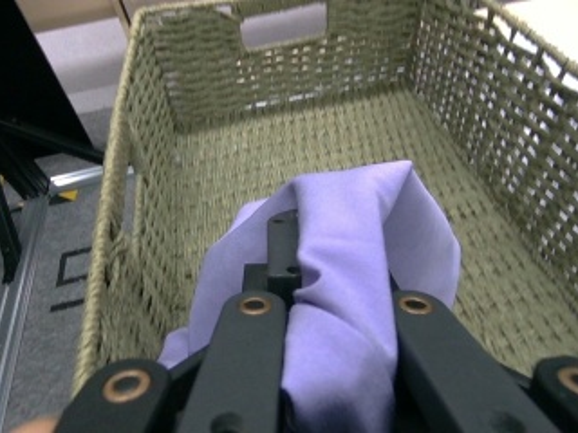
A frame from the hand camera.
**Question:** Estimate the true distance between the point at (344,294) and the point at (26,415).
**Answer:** 109.0 cm

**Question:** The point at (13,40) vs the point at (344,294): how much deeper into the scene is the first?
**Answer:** 92.8 cm

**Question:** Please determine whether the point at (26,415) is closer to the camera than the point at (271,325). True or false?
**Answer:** false

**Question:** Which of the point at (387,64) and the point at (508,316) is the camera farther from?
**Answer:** the point at (387,64)

